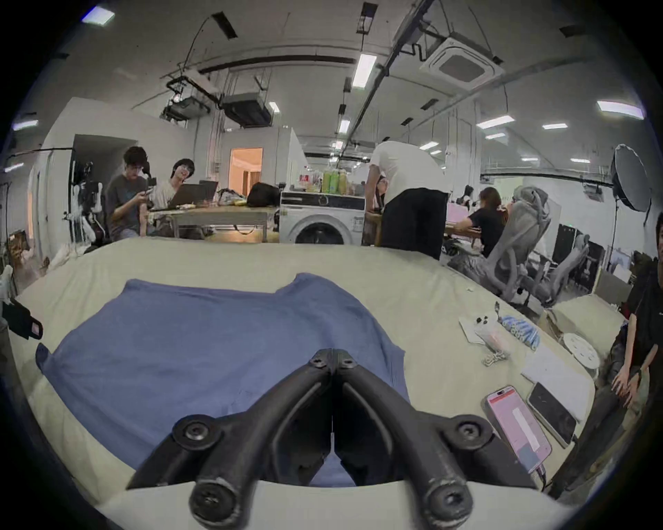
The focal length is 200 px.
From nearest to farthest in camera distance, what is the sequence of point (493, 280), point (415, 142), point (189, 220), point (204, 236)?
point (493, 280), point (189, 220), point (204, 236), point (415, 142)

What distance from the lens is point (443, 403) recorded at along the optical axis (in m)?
0.200

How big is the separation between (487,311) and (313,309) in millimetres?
498

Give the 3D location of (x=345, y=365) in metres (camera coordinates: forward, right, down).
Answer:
(0.086, 0.007, 0.047)

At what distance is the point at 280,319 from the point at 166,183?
1.929 metres

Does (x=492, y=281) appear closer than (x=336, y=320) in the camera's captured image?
No

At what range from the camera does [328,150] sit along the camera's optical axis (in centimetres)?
712.6

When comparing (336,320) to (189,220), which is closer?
(336,320)

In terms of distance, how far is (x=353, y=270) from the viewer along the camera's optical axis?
671 millimetres

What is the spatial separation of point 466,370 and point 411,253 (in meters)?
0.858

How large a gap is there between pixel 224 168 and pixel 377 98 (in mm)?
5742

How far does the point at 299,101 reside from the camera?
552.6 cm

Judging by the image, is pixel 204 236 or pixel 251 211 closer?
pixel 251 211

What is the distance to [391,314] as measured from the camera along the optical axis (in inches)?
16.55

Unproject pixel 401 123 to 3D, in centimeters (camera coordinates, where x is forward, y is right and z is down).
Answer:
(663.2, 299.6, -609.9)

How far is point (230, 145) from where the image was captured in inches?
194.56

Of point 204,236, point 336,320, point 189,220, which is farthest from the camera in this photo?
point 204,236

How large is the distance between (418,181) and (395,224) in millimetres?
293

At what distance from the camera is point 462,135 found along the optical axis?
14.585 ft

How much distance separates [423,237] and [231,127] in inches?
270.24

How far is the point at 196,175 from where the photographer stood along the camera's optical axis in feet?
15.052

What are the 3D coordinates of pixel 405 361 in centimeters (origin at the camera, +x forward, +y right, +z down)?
(28.5, 12.3, 15.9)

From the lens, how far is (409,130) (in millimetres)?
6610
